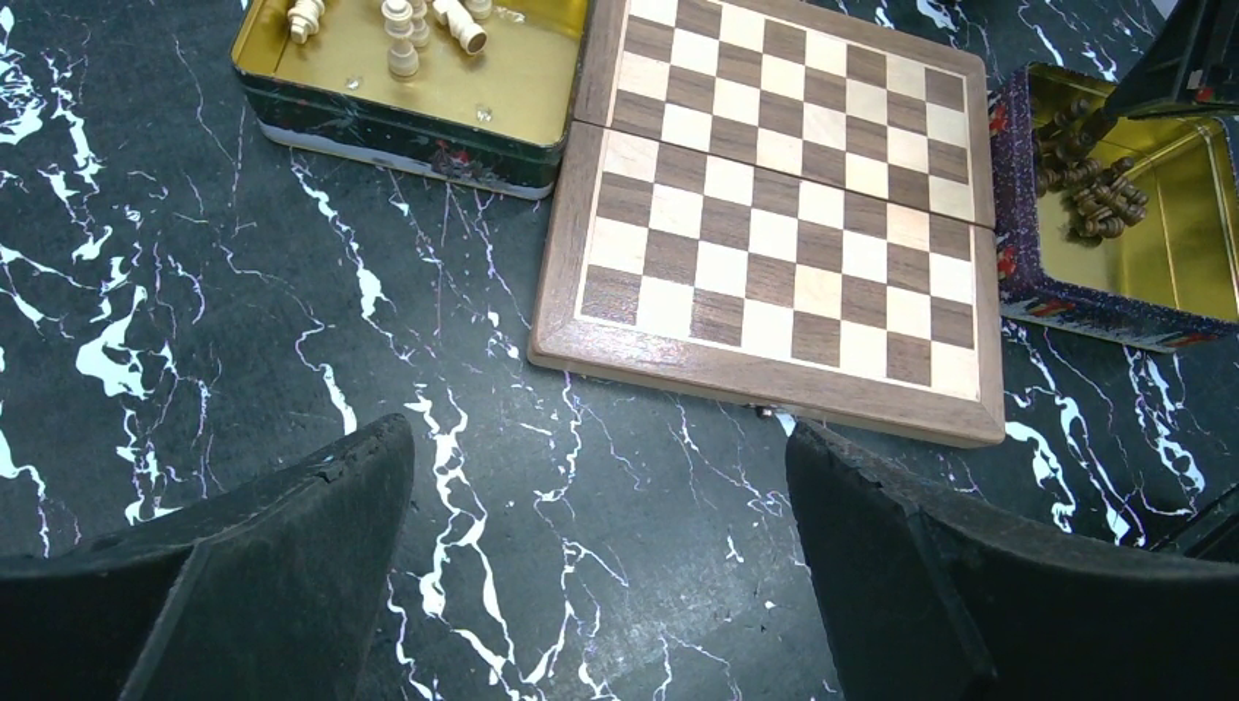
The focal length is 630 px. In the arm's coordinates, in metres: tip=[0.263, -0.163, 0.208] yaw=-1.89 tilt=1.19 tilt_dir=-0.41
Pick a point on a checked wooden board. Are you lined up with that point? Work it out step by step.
Checked wooden board: at (767, 269)
Going straight down, the gripper lands at: (517, 496)
Error right in the picture ≈ 0.137 m
Error up in the picture ≈ 0.132 m
Picture right, in the arm's axes = (cos(yaw), sin(yaw)) = (cos(-1.89), sin(-1.89)) = (-0.314, -0.949)
Picture up, in the arm's axes = (-sin(yaw), cos(yaw)) = (0.949, -0.314)
Move = error right · picture right + error up · picture up = 0.137 · (-0.314, -0.949) + 0.132 · (0.949, -0.314) = (0.082, -0.171) m
Target = tip + move = (0.263, -0.163) + (0.082, -0.171) = (0.345, -0.334) m
Length of the move = √(0.082² + (-0.171)²) = 0.190 m
Lined up (within 0.02 m)? 0.190 ≥ 0.02, so no
